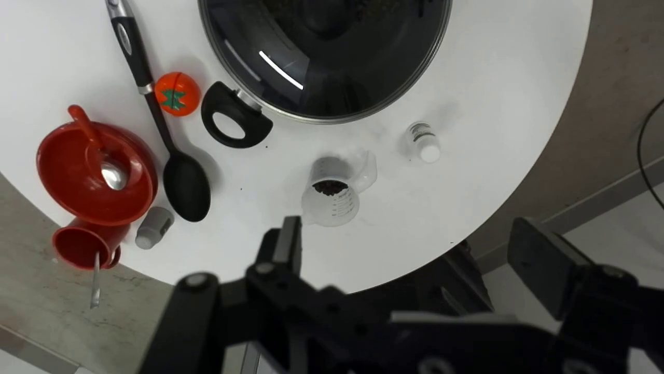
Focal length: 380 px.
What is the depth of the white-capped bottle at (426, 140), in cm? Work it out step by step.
True span ≈ 3.5 cm
Edges: (413, 149), (435, 135)
Span in the image = sqrt((435 - 413)^2 + (149 - 135)^2) = 26 px
Distance = focal length * true span / span in the image = 380 * 3.5 / 26 = 51.2 cm
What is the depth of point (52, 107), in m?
0.56
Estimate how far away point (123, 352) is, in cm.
212.1
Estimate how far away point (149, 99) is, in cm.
52.8
